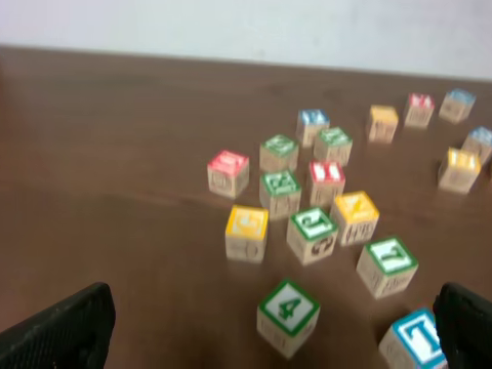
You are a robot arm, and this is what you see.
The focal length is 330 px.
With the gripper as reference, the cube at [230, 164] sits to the left.
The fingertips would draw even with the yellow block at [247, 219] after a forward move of fifteen centimetres.
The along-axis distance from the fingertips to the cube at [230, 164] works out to twenty-two centimetres.
